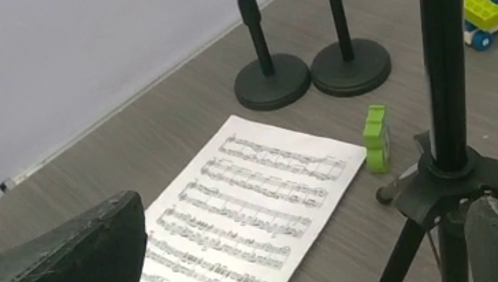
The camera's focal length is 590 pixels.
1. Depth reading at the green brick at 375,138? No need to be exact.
Approximately 631 millimetres
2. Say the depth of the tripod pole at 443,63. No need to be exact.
Approximately 262 millimetres
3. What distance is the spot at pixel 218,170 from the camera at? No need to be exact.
Approximately 749 millimetres
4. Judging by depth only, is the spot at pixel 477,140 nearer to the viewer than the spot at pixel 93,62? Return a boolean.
True
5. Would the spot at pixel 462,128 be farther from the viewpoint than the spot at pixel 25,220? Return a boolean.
False
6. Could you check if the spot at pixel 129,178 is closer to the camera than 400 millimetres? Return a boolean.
False
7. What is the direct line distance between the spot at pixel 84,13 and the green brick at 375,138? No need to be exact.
Approximately 496 millimetres
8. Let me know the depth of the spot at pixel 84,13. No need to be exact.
Approximately 896 millimetres
